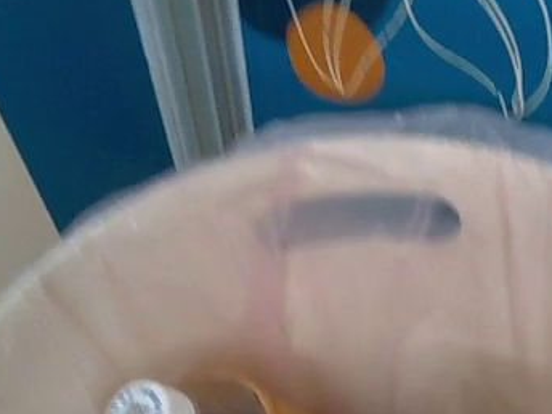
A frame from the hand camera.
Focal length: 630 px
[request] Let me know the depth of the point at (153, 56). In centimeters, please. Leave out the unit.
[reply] 38
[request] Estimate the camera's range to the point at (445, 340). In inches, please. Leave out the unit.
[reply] 11
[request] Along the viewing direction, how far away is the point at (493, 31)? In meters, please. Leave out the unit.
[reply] 0.31
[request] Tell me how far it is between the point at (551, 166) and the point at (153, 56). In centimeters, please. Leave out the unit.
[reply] 24
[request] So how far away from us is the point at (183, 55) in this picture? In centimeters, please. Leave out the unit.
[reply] 39
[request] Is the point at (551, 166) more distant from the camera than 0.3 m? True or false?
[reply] False
